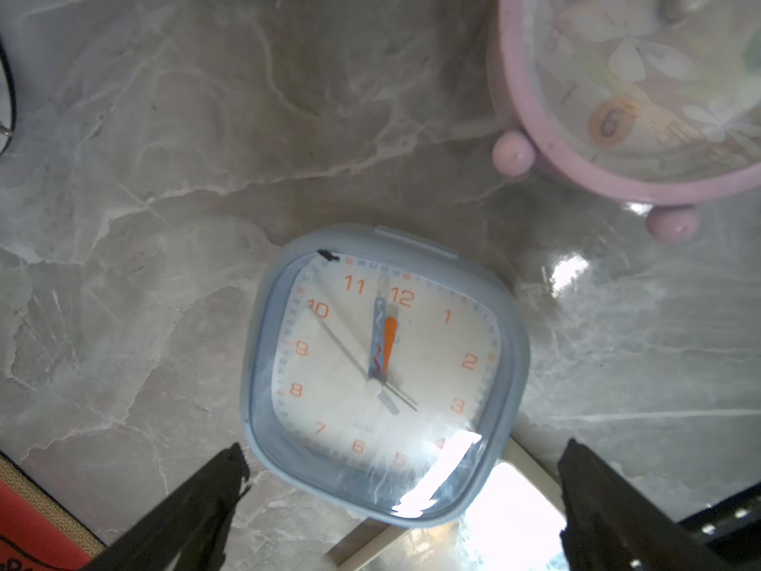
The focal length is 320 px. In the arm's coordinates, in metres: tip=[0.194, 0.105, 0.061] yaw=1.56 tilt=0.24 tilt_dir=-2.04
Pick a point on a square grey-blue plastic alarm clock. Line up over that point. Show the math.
Square grey-blue plastic alarm clock: at (386, 367)
Spot straight below the gripper: (411, 410)
Gap right in the image ≈ -0.010 m
Gap up in the image ≈ 0.016 m
Image right, in the arm's axes = (cos(yaw), sin(yaw)) = (cos(1.56), sin(1.56)) = (0.011, 1.000)
Image up, in the arm's axes = (-sin(yaw), cos(yaw)) = (-1.000, 0.011)
Move = gap right × image right + gap up × image up = -0.010 × (0.011, 1.000) + 0.016 × (-1.000, 0.011) = (-0.016, -0.010) m
Target = tip + move = (0.194, 0.105) + (-0.016, -0.010) = (0.178, 0.095) m
Distance to move = √((-0.016)² + (-0.010)²) = 0.019 m
Lined up before the move (within 0.02 m)? 0.019 < 0.02, so yes
